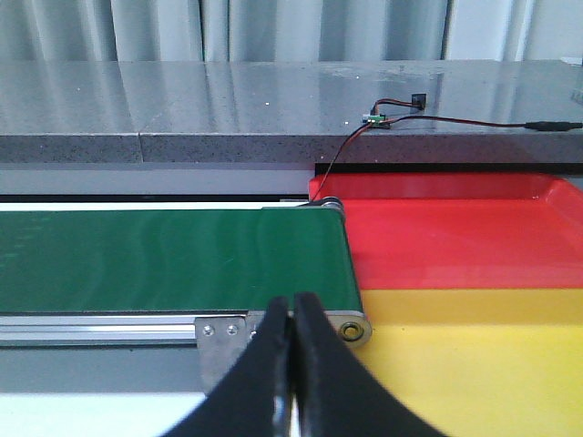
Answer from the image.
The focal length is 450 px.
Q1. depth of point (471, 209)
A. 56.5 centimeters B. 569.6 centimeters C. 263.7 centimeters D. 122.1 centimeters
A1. A

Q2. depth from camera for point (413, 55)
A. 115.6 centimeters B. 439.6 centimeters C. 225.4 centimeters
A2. A

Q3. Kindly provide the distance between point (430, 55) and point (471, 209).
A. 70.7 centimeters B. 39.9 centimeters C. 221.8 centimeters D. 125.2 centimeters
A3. A

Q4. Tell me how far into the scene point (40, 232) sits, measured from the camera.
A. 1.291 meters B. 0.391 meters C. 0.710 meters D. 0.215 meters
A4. B

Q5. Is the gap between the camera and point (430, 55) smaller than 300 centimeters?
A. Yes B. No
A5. A

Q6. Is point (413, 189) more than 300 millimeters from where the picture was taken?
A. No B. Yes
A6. B

